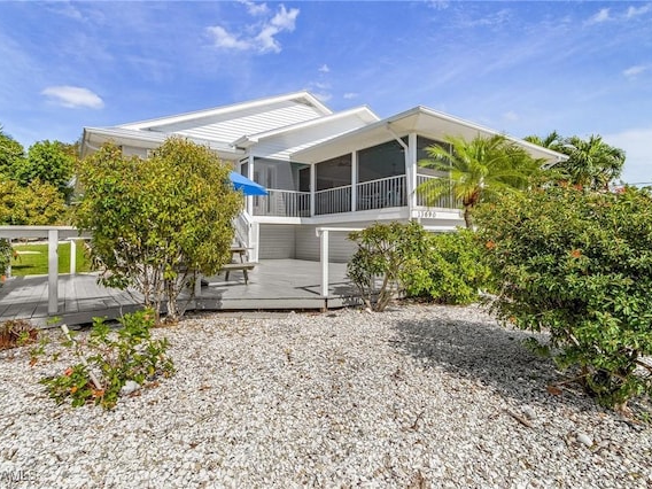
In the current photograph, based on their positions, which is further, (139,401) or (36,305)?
(36,305)

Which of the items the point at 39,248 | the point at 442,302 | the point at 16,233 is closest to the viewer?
the point at 16,233

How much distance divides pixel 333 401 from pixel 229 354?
1.58 meters

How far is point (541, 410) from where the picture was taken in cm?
290

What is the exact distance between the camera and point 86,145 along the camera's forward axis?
993 centimetres

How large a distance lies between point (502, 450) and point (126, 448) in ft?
8.23

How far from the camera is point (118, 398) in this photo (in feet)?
9.74

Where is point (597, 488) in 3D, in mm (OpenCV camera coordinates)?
(1571, 1410, 2039)

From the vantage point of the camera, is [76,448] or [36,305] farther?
[36,305]

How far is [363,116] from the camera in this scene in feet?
49.2

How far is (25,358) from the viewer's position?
386cm

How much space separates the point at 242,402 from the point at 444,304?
17.0 ft

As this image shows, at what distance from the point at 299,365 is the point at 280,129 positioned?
10.4 metres

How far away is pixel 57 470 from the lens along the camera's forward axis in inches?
83.0

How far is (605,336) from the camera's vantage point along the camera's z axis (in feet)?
8.14

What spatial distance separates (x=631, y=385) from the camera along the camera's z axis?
2668 millimetres

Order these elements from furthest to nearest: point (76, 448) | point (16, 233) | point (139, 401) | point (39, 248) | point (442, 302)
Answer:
point (39, 248) > point (442, 302) > point (16, 233) > point (139, 401) > point (76, 448)

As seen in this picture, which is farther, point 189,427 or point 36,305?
point 36,305

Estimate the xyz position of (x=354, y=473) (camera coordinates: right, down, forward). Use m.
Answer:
(0.17, 1.39, 2.13)

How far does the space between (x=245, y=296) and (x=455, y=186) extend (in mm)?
6643

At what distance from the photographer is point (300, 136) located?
13.6 meters

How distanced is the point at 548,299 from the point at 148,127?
1299 cm

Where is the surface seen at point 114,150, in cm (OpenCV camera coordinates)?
(-280, -124, 464)
